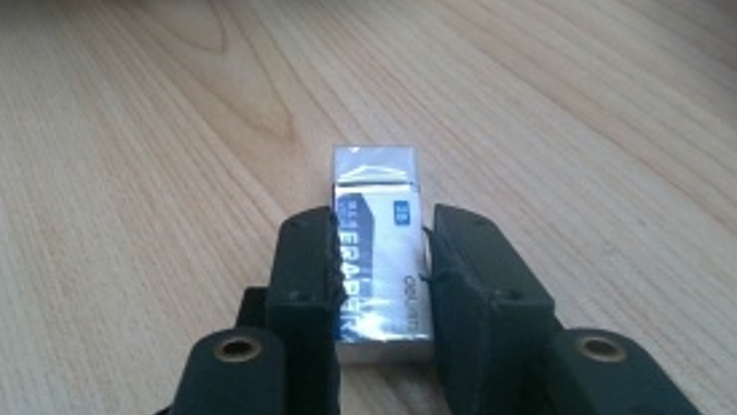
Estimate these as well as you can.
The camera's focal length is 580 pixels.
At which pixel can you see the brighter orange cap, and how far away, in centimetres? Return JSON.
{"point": null, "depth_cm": null}
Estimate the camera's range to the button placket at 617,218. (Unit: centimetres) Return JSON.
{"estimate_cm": null}
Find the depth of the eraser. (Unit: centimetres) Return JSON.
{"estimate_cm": 9.1}
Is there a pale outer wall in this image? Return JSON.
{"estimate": false}
